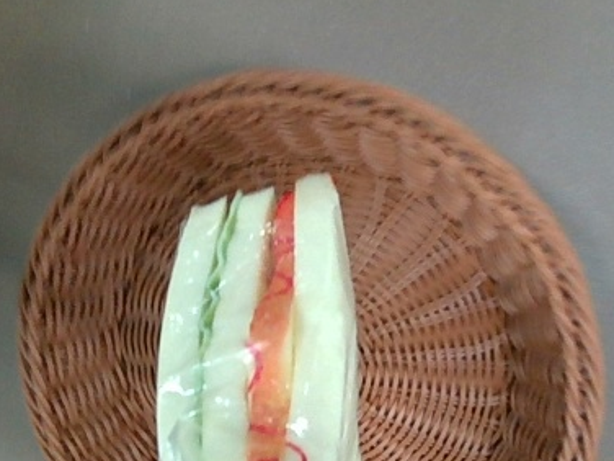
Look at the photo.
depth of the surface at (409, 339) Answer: 0.325 meters.
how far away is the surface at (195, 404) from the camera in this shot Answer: Its depth is about 0.152 meters.
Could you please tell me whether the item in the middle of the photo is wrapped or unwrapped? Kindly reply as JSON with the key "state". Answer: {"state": "wrapped"}
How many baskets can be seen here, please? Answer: Just one basket.
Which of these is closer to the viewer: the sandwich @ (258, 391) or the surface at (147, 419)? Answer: It's the sandwich @ (258, 391).
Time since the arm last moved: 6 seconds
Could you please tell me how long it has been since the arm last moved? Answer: 6 seconds.
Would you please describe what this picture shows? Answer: The picture shows a sandwich in clear plastic wrapping, sitting in a round brown woven basket on a grey surface.
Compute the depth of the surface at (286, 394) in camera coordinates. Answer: It's about 0.149 meters away.
